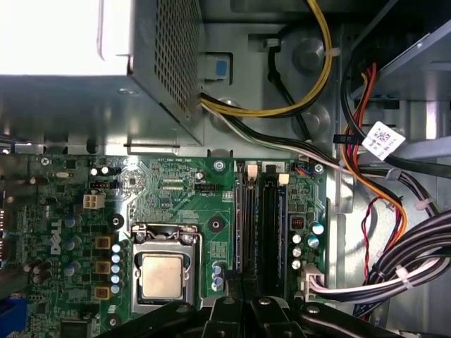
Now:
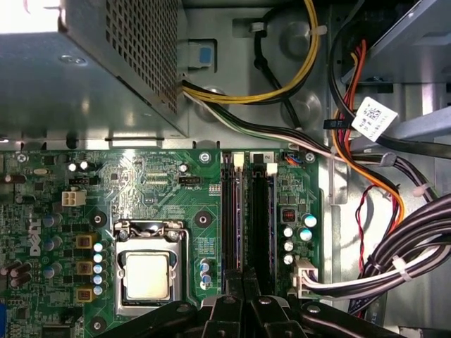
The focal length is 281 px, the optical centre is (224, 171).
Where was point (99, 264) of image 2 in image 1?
[116, 264]
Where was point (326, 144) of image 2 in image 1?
[334, 157]
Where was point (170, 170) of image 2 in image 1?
[185, 177]
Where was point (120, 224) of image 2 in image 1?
[137, 227]
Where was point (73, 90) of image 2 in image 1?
[115, 111]
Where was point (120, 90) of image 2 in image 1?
[158, 112]
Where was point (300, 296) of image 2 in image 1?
[307, 300]
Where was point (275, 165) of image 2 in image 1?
[287, 176]
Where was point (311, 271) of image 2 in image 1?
[317, 276]
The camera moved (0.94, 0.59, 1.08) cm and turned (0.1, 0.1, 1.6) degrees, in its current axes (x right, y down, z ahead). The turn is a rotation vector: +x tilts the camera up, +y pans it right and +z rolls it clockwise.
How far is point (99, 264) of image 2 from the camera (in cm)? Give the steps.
Match in image 1: (116, 264)
Lens distortion: small
Without the rotation = (116, 264) rotated by (-0.1, -0.1, -1.6) degrees = (118, 268)
Parallax in x = 118 − 99 = 19 px
Pixels from centre = 118 − 224 = -106 px
Depth = (focal length × move right − pixels from centre × move ahead) ÷ parallax = (281 × 0.94 − (-106) × 1.08) ÷ 19 = (264.14 − (-114.48)) ÷ 19 = 378.62 ÷ 19 = 19.9 cm
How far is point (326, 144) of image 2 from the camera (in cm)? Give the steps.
Match in image 1: (334, 157)
Lens distortion: small
Without the rotation = (334, 157) rotated by (-0.1, -0.1, -1.6) degrees = (333, 154)
Parallax in y = 154 − 144 = 10 px
Pixels from centre = 154 − 171 = -17 px
Depth = (focal length × move down − pixels from centre × move ahead) ÷ parallax = (281 × 0.59 − (-17) × 1.08) ÷ 10 = (165.79 − (-18.36)) ÷ 10 = 184.15 ÷ 10 = 18.4 cm
